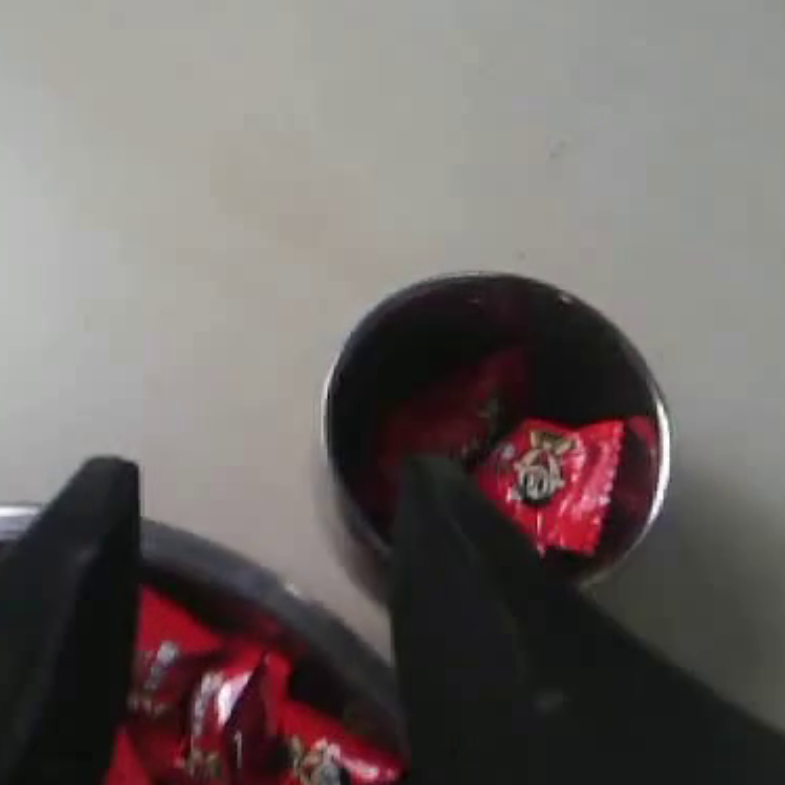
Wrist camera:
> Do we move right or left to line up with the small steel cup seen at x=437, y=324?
Right, judging by the image.
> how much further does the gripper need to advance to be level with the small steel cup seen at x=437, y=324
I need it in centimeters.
10.0 cm or so.
